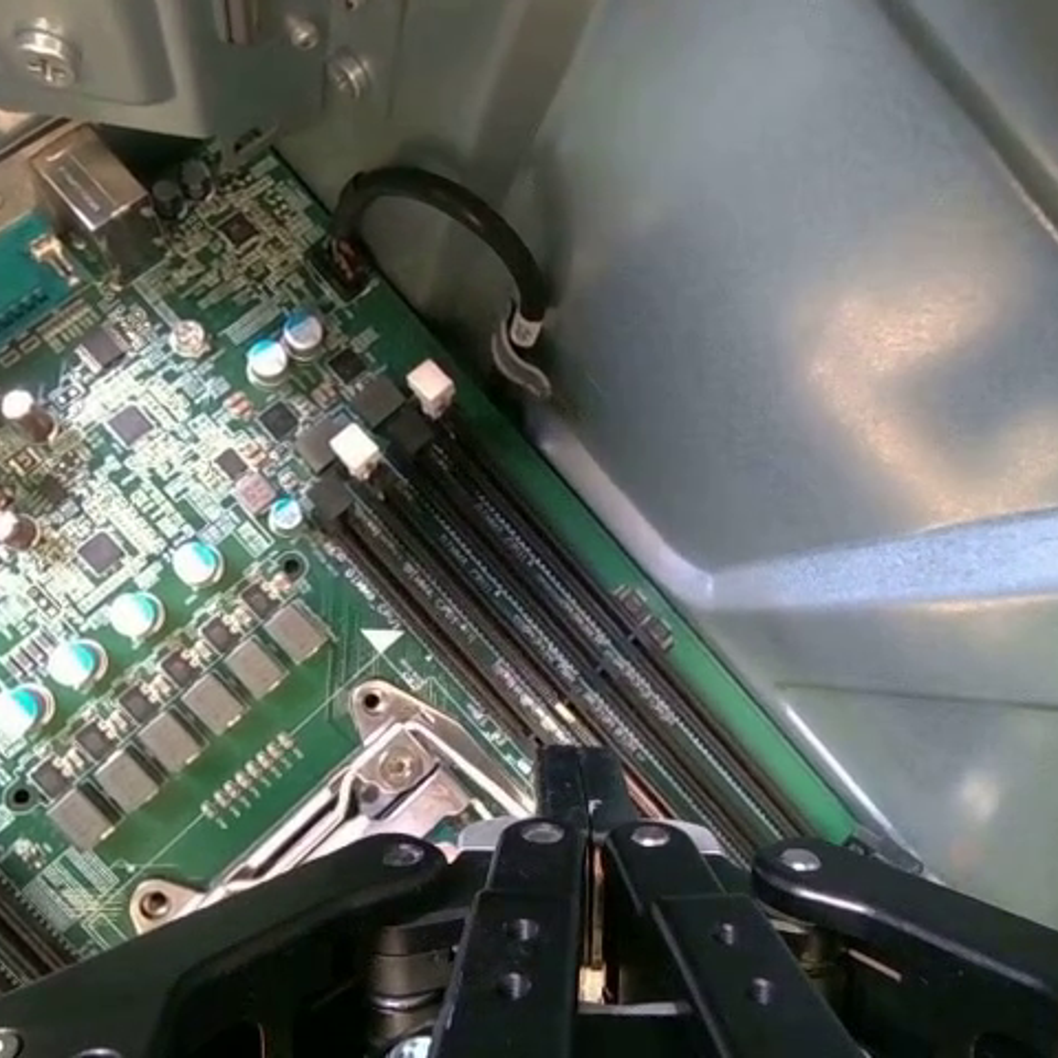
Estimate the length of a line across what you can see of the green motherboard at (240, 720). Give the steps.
Actual span ~ 13.5 cm
Opposite edges: (26, 906), (541, 461)
Apparent span = sqrt((541 - 26)**2 + (906 - 461)**2) = 681 px
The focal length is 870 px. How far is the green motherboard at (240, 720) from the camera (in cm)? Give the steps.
Distance = focal length * actual span / apparent span = 870 * 13.5 / 681 = 17.2 cm
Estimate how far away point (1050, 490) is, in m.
0.10
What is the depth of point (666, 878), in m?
0.09
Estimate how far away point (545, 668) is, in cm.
18.6
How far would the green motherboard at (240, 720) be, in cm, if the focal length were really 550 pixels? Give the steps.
Distance = focal length * actual span / apparent span = 550 * 13.5 / 681 = 10.9 cm
